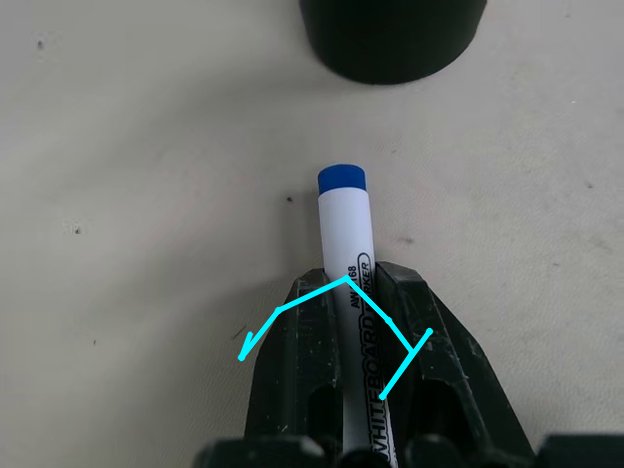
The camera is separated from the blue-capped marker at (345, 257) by 9 cm.
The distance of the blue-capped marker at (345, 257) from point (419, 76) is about 7 cm.
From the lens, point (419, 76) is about 13 cm away.
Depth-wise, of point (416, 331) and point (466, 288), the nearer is point (416, 331).
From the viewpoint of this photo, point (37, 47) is 16 cm away.
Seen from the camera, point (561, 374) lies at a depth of 10 cm.
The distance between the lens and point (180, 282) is 12 cm.
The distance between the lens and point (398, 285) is 8 cm.
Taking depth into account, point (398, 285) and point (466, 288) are 4 cm apart.
